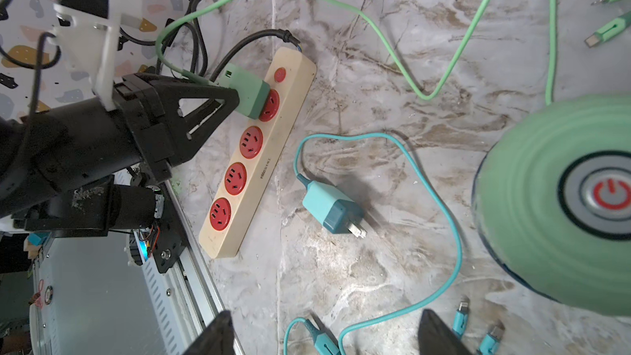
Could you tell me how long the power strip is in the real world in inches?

Probably 9.8 inches.

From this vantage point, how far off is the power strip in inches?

12.1 inches or so.

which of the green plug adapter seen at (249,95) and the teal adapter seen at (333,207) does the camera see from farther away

I think the green plug adapter.

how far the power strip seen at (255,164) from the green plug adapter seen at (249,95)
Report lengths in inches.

About 2.8 inches apart.

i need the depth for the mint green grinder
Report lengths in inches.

I'd say 3.7 inches.

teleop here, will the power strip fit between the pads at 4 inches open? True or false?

true

